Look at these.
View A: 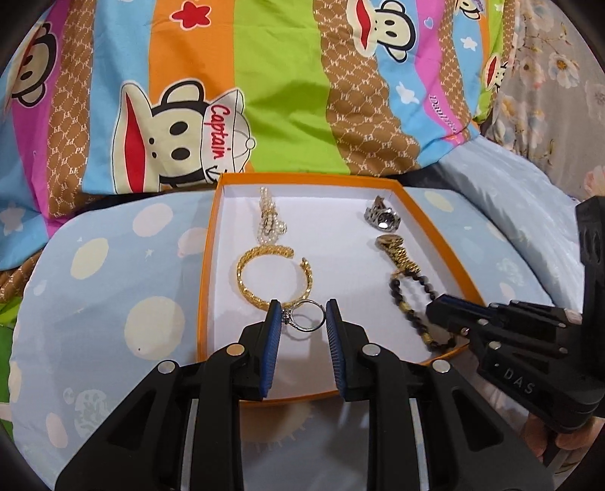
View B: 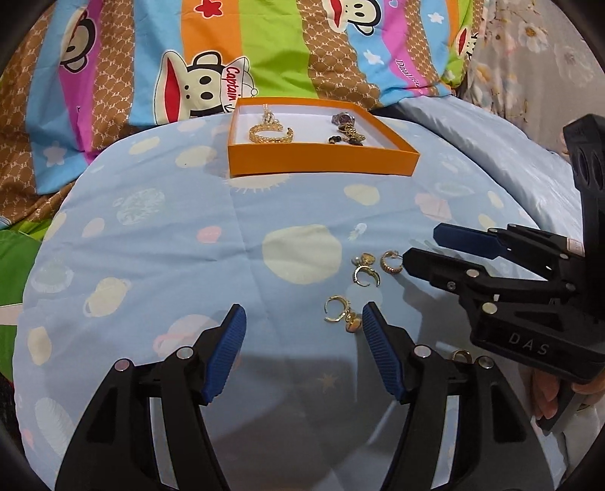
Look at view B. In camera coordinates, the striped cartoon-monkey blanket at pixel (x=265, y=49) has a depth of 0.360 m.
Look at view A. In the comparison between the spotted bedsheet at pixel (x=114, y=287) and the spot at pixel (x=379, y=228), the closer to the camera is the spotted bedsheet at pixel (x=114, y=287).
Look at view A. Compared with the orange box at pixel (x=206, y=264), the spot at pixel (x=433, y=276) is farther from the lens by 0.055 m.
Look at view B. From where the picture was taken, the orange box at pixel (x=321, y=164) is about 0.219 m away.
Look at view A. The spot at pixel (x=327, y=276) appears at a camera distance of 0.185 m.
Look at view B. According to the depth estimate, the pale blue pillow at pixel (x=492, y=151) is 0.320 m from the camera.
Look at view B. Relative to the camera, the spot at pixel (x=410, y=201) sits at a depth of 0.212 m.
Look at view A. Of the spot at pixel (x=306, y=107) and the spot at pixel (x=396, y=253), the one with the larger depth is the spot at pixel (x=306, y=107).
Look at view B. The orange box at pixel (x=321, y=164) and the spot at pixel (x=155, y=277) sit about 0.177 m from each other.
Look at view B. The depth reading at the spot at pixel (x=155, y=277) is 0.134 m.
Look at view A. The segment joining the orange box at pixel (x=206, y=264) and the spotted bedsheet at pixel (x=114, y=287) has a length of 0.096 m.
